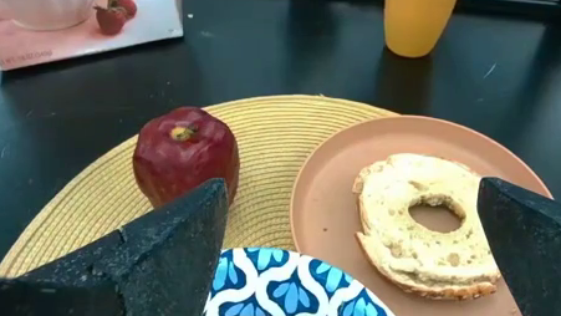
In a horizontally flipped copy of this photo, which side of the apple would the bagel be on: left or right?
left
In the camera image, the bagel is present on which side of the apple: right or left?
right
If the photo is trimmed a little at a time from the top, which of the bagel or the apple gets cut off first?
the apple
